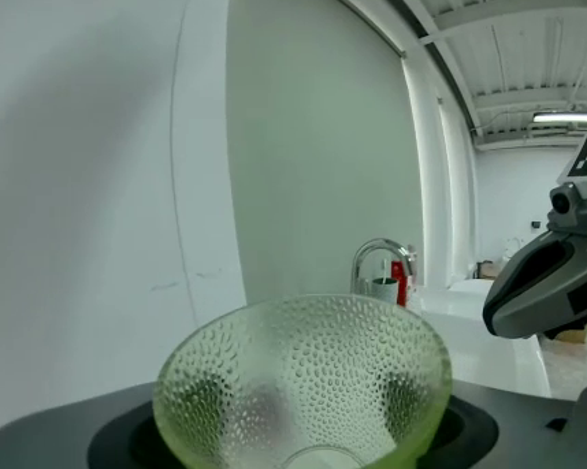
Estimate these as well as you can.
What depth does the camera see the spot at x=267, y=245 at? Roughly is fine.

24 inches, roughly.

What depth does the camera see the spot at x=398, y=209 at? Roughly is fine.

46 inches, roughly.

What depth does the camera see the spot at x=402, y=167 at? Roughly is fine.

48 inches, roughly.

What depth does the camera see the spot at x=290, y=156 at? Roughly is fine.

26 inches, roughly.

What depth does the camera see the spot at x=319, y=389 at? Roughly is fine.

3 inches, roughly.

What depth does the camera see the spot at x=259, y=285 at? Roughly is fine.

23 inches, roughly.

